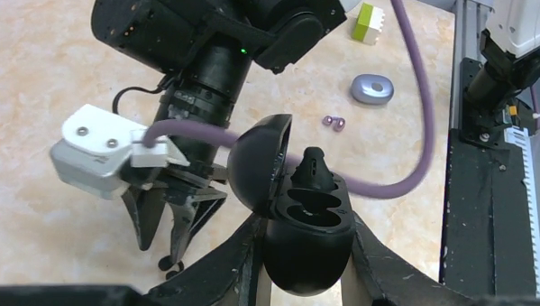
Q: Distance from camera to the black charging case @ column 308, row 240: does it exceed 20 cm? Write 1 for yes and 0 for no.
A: 0
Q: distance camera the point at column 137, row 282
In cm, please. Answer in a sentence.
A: Judging by eye, the point at column 137, row 282 is 38.7 cm from the camera.
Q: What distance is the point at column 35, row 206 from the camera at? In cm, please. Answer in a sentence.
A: The distance between the lens and the point at column 35, row 206 is 42.0 cm.
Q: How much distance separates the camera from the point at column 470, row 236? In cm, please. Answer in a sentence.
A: The depth of the point at column 470, row 236 is 45.9 cm.
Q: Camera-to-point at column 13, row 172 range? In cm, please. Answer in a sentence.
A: The point at column 13, row 172 appears at a camera distance of 43.9 cm.
